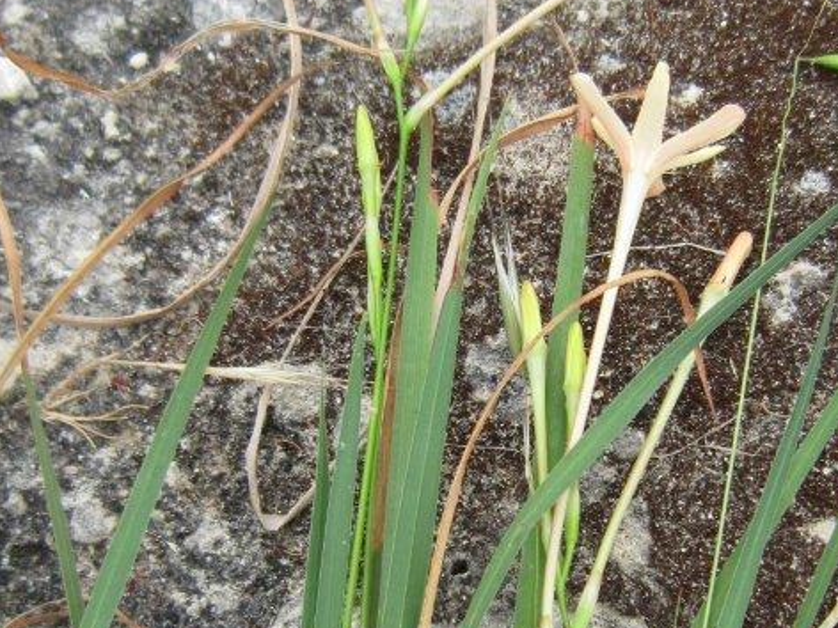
Prompt: From end to end, how long is the green flower bud @ (370, 208) in cm? Tell me briefly.
Response: Roughly 2.8cm.

Prompt: Estimate the real-world distance between the slender flower stem @ (757, 314) and the flowering stalk @ (632, 199). (Unit: cm) Tell me briefly.
Response: Somewhere around 3.2cm.

Prompt: How far back from the lens is the small white rock @ (442, 6) in cm? Tell me briefly.
Response: Roughly 25.8cm.

